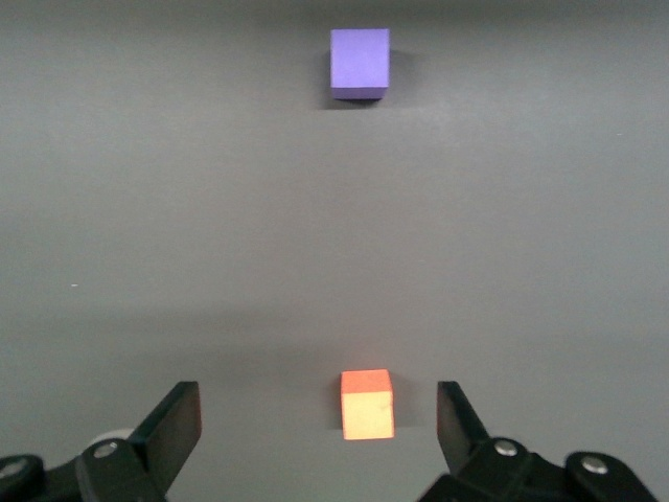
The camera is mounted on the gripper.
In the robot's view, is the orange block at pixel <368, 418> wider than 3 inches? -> no
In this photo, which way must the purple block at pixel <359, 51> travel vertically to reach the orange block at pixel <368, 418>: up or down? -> down
